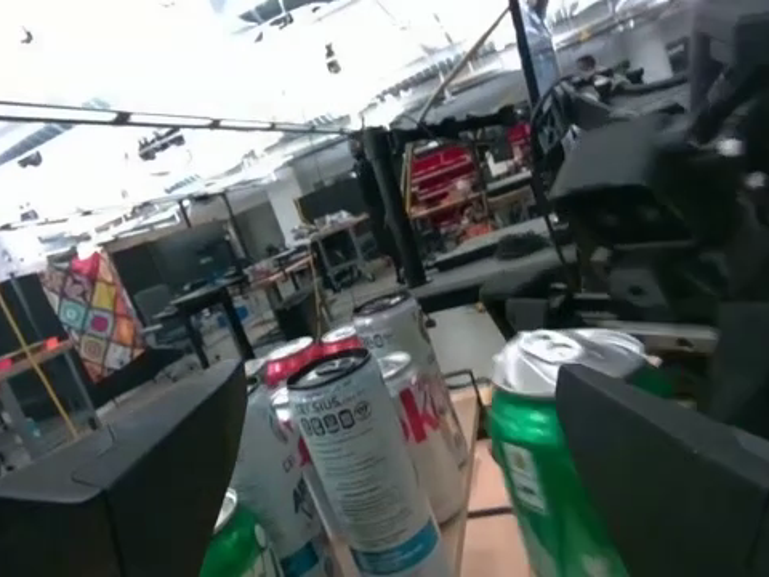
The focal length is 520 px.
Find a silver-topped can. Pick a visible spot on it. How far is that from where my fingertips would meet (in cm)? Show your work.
Where the fingertips would meet: at (403, 383), depth ≈ 11.0 cm
Silver-topped can: at (423, 427), depth ≈ 36.7 cm
Ahead = object depth − fingertip depth = 36.7 − 11.0 = 25.7 cm
Right of the fingertips ≈ 3.8 cm
Down from the fingertips ≈ 7.6 cm
Straight-line distance = √(ahead² + right² + down²) = √(25.7² + 3.8² + 7.6²) = 27.1 cm
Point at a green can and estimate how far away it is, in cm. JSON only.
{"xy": [569, 547], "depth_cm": 17.8}
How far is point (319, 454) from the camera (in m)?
0.297
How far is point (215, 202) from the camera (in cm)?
523.5
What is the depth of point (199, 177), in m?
5.212
